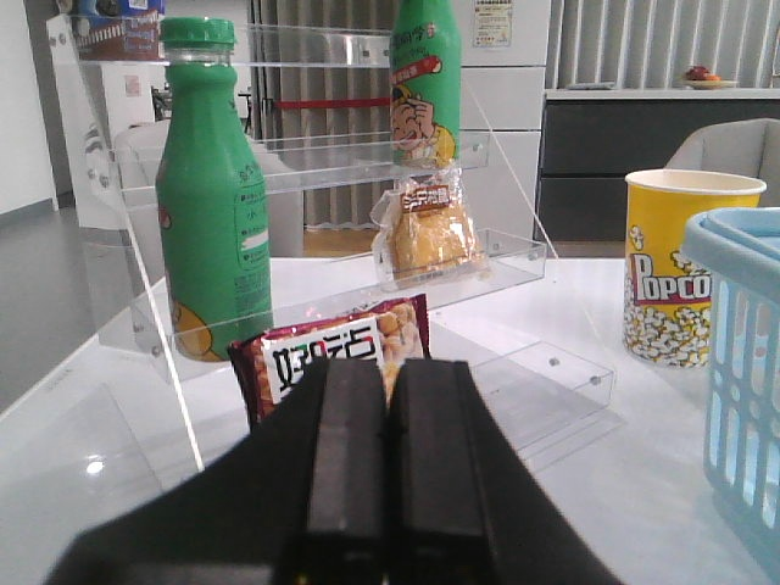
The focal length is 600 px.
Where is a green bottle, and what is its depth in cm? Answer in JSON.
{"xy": [210, 177], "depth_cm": 35.3}
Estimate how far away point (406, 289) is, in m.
0.48
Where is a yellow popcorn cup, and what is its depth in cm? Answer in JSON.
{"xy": [667, 289], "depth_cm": 56.6}
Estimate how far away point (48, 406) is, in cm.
52.7
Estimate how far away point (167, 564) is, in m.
0.06
